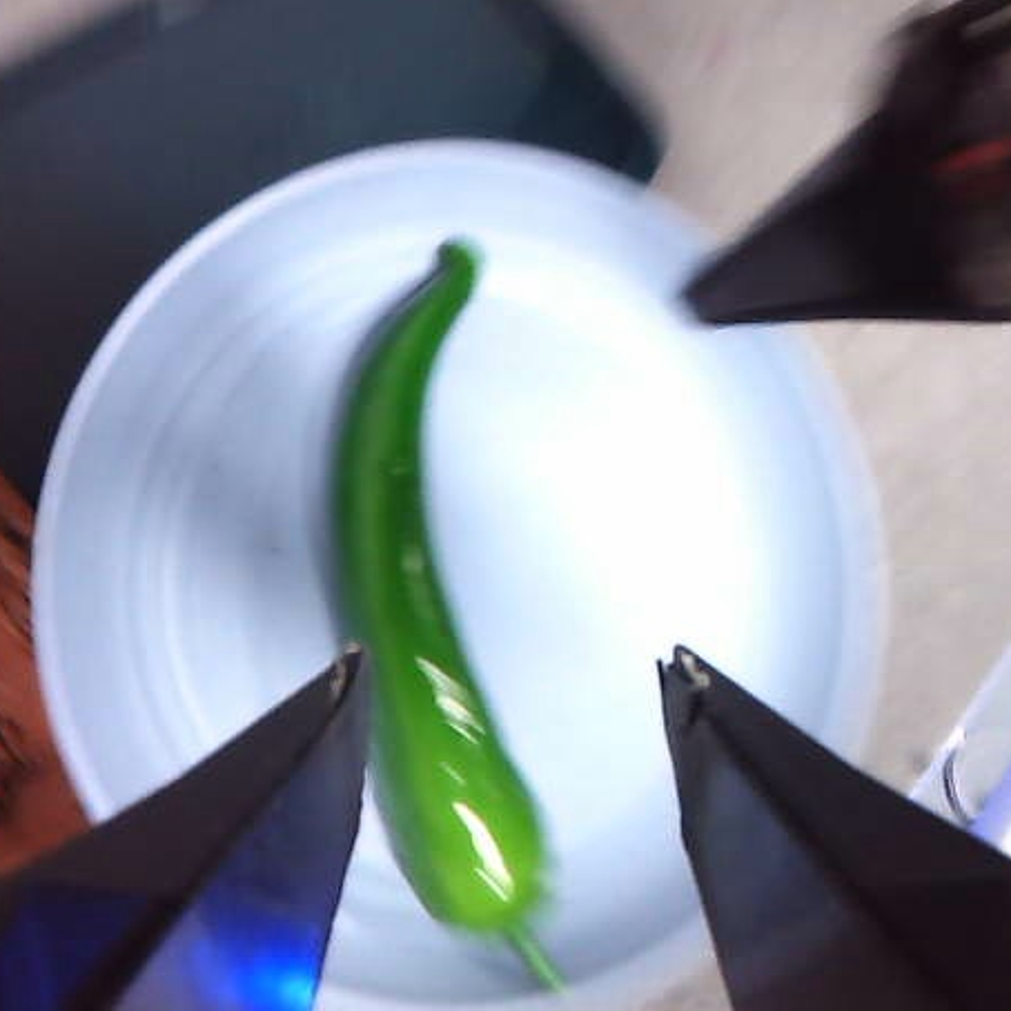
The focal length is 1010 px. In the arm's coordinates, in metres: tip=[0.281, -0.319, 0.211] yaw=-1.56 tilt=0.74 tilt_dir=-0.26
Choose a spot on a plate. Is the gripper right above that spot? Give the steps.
Plate: at (649, 486)
Where the gripper would land: (397, 760)
Offset right in the picture ≈ 0.088 m
Offset up in the picture ≈ 0.095 m
Picture right, in the arm's axes = (cos(yaw), sin(yaw)) = (cos(-1.56), sin(-1.56)) = (0.011, -1.000)
Picture up, in the arm's axes = (-sin(yaw), cos(yaw)) = (1.000, 0.011)
Move = offset right · picture right + offset up · picture up = 0.088 · (0.011, -1.000) + 0.095 · (1.000, 0.011) = (0.096, -0.087) m
Goal = tip + move = (0.281, -0.319) + (0.096, -0.087) = (0.377, -0.406) m
Length of the move = √(0.096² + (-0.087)²) = 0.130 m
Lined up (within 0.02 m)? 0.130 ≥ 0.02, so no
